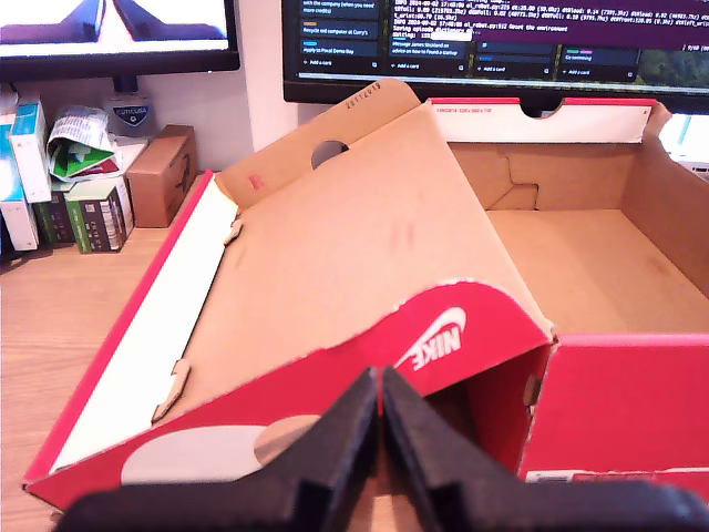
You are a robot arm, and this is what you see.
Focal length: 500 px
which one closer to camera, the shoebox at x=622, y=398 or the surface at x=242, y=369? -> the shoebox at x=622, y=398
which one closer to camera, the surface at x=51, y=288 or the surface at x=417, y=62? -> the surface at x=51, y=288
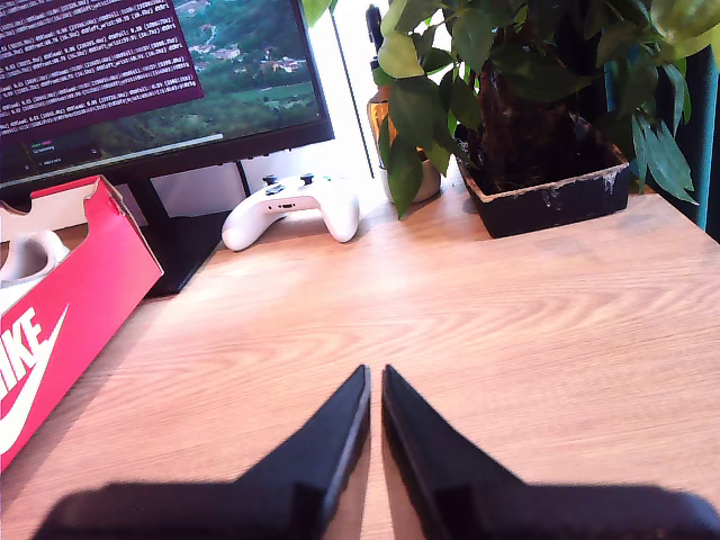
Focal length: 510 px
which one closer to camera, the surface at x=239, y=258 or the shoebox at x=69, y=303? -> the shoebox at x=69, y=303
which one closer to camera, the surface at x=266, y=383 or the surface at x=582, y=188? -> the surface at x=266, y=383
